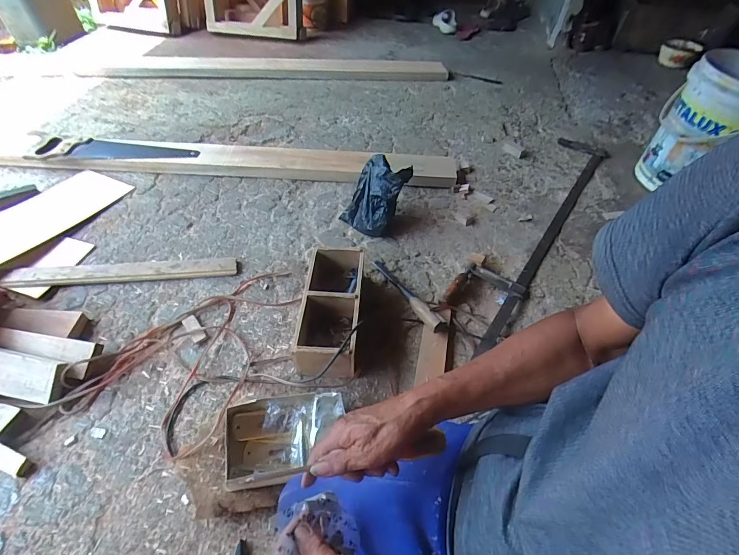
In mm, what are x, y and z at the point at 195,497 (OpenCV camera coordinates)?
(-292, 370, 661)

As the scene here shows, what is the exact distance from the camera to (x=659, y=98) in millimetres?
1865

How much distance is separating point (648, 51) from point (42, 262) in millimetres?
2875

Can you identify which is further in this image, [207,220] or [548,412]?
[207,220]

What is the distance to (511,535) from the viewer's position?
1.120 feet

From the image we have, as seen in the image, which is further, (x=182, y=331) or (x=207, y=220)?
(x=207, y=220)

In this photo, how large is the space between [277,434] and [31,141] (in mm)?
1294

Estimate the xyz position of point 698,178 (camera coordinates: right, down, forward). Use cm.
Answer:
(22.0, -6.6, 26.3)

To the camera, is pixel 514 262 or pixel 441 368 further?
pixel 514 262

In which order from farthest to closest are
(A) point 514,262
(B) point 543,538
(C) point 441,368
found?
(A) point 514,262 → (C) point 441,368 → (B) point 543,538

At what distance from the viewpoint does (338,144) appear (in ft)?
4.612

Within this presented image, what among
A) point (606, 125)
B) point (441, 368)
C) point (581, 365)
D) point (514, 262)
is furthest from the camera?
point (606, 125)

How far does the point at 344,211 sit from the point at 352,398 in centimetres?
55.8

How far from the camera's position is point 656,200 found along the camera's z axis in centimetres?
30.0

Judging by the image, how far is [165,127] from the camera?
1.446m

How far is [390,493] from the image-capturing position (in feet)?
1.650

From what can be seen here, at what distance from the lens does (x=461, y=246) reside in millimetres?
1135

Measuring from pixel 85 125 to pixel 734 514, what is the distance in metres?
1.863

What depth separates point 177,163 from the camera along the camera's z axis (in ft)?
4.136

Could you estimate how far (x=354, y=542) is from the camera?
454 millimetres

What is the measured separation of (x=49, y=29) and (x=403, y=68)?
1867mm

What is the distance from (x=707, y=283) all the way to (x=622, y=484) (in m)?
0.131

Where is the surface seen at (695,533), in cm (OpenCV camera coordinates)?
(17.0, 13.3, 20.4)
